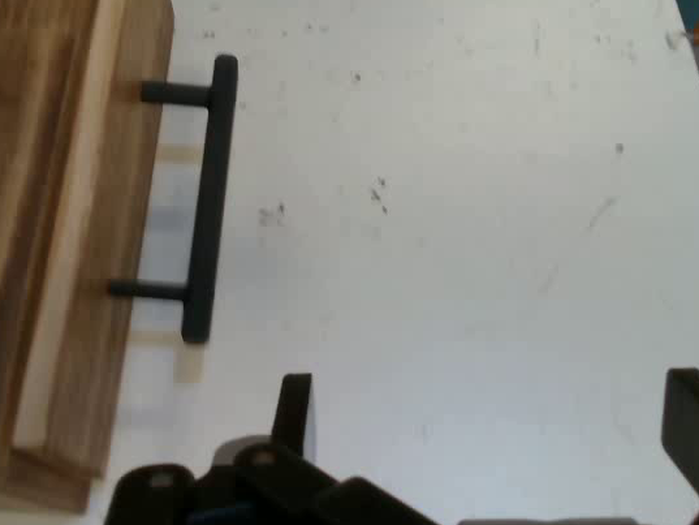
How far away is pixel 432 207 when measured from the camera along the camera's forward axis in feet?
1.698

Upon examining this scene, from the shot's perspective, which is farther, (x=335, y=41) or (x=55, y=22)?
(x=335, y=41)

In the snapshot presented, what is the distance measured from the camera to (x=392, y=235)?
1.672 feet

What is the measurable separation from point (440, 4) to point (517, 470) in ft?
1.096

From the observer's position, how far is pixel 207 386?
18.50 inches

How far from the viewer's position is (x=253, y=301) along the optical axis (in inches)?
19.32

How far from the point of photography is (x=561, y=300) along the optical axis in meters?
0.494

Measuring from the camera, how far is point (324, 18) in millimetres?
573

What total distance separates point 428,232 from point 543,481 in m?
0.166

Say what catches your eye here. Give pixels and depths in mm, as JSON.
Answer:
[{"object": "black handle", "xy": [207, 199], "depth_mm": 439}]

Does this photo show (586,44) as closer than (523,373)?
No

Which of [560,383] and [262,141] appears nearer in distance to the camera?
[560,383]

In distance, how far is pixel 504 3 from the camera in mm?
581

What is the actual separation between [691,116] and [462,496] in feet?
1.006

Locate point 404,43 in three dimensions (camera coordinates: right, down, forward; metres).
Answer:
(0.039, -0.157, 0.566)

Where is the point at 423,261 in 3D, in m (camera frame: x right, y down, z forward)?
(0.047, -0.001, 0.503)

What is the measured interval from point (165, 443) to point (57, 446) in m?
0.097

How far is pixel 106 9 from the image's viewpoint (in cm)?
41.9
